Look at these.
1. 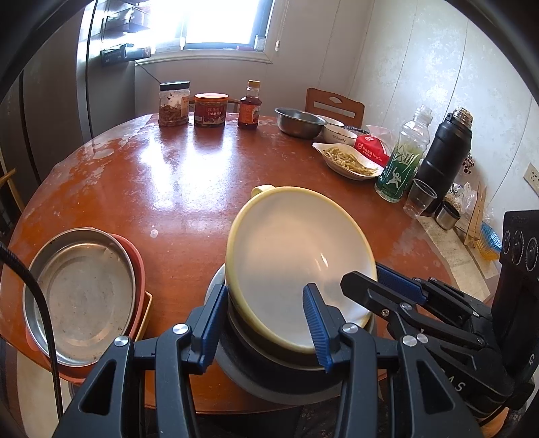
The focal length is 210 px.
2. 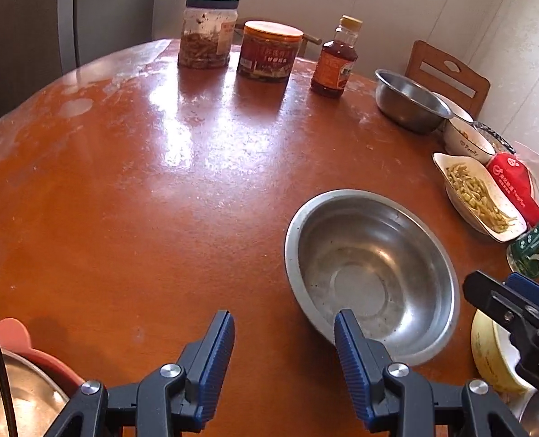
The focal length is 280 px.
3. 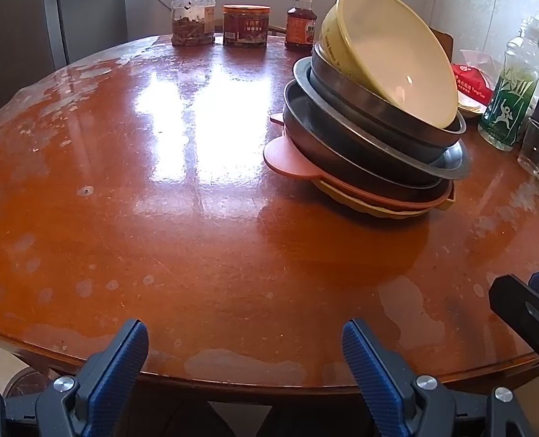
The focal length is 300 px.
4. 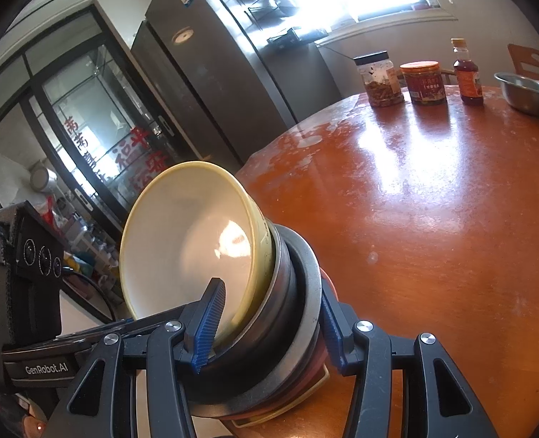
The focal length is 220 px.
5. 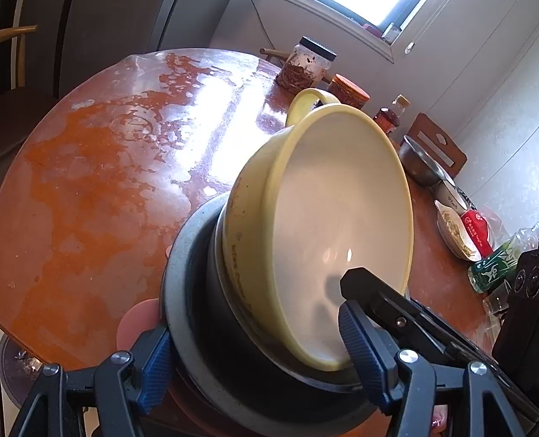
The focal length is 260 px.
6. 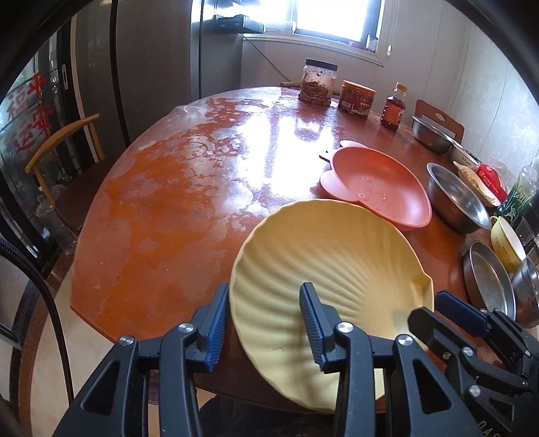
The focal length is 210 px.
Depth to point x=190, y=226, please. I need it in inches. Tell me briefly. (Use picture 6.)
I'd estimate 6.6 inches.
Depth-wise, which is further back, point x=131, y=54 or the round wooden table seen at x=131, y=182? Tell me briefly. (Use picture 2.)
Point x=131, y=54, I'd say.
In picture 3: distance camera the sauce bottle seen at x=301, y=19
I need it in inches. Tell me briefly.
20.2 inches from the camera.
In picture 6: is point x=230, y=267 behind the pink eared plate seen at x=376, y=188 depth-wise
No.
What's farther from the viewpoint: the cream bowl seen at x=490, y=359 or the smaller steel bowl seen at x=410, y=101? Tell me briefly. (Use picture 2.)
The farther one is the smaller steel bowl.
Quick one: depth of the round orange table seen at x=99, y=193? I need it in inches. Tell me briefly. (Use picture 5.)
Around 7.3 inches.
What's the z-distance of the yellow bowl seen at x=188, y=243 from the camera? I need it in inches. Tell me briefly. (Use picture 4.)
Maybe 6.2 inches.
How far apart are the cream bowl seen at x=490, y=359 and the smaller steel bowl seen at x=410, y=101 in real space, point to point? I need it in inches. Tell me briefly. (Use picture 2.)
Around 15.8 inches.
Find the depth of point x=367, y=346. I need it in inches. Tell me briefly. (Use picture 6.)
Somewhere near 2.5 inches.
